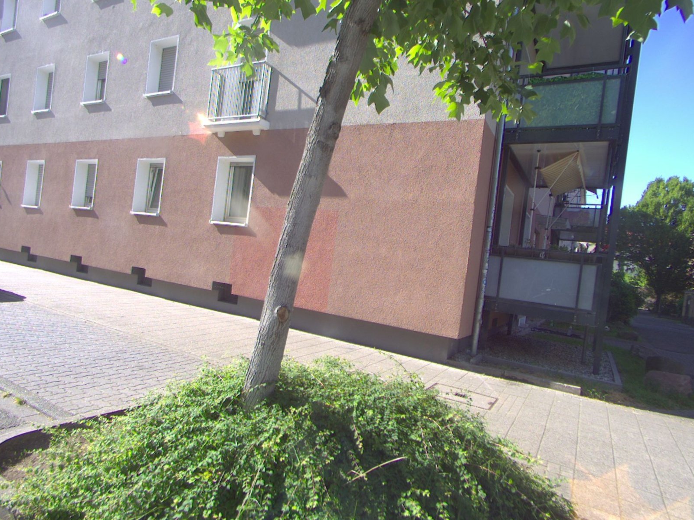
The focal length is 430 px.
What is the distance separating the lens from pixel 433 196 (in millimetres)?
6875

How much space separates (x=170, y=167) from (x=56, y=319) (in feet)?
14.5

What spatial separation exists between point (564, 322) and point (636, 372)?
222cm

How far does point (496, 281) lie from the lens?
24.3 feet

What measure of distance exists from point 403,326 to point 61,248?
34.8ft

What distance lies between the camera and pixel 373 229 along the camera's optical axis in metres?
7.36

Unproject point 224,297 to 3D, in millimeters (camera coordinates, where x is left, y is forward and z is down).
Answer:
(2710, 9403, 810)

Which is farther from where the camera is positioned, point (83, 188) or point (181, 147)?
point (83, 188)

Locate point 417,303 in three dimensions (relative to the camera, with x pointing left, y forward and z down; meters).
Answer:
(-1.13, 6.86, 0.68)

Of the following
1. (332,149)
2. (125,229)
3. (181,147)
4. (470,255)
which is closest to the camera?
(332,149)

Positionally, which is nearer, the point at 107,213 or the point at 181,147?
the point at 181,147

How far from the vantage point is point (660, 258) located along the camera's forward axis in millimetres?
40312

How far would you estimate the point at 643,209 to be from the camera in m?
41.7

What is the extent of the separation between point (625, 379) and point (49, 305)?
10.3 m

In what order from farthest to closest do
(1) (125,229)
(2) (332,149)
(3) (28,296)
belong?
1. (1) (125,229)
2. (3) (28,296)
3. (2) (332,149)

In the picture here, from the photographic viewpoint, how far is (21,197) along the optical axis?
13630 millimetres

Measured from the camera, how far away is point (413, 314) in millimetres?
6883

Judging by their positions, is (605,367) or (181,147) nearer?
(605,367)

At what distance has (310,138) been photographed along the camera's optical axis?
233cm

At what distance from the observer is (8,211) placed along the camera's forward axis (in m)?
14.0

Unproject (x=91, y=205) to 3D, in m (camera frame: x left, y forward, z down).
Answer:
(7.03, 11.80, -1.44)

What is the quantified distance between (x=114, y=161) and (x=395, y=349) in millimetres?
8881

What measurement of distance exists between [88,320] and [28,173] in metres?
9.45
